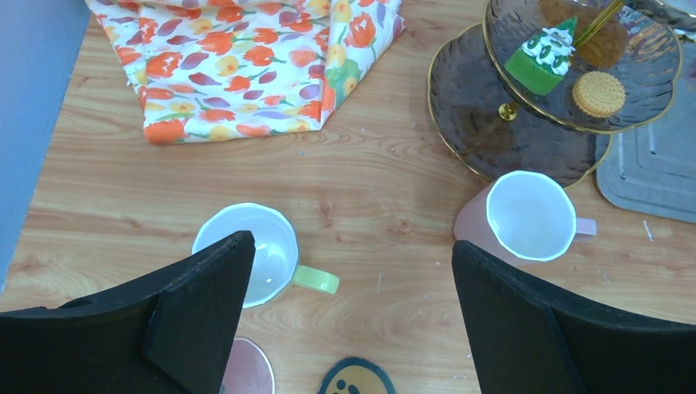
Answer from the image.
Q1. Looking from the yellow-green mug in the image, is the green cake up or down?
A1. Up.

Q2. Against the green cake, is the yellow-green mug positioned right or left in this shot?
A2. Left.

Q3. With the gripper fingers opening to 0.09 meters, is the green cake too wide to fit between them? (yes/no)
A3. No.

